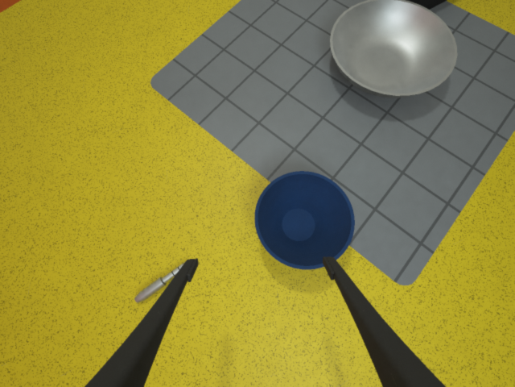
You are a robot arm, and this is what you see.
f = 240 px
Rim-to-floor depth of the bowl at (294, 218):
4 centimeters
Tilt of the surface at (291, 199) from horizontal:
55°
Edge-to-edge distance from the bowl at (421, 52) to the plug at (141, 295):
27 centimeters
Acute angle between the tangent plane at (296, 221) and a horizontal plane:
0°
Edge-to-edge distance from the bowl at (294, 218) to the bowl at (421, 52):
12 centimeters
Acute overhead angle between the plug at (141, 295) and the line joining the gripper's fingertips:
35°
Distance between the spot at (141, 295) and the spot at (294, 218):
18 centimeters
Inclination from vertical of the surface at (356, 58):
89°
